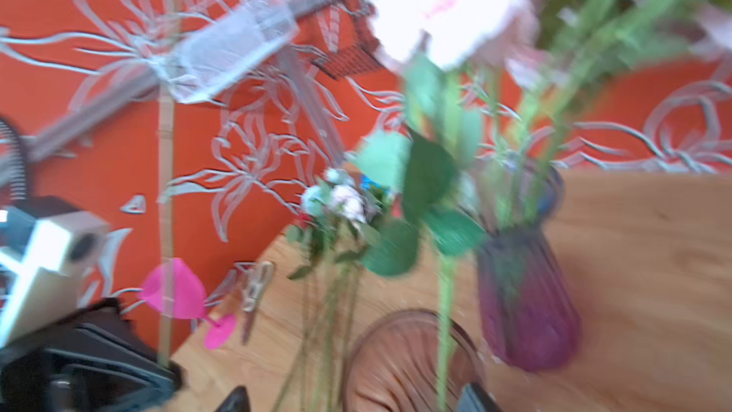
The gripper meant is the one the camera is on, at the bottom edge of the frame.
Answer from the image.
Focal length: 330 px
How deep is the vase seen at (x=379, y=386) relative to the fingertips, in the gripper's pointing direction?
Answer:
Depth-wise, along the approach, the vase seen at (x=379, y=386) lies in front of the fingers by 4 in.
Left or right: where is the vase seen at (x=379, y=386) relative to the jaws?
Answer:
To line up with the vase seen at (x=379, y=386), the gripper must shift right.
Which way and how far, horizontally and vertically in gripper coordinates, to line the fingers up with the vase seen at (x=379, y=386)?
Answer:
The in-plane displacement from the gripper axis to the vase seen at (x=379, y=386) amounts to 1 in to the right and 5 in down.
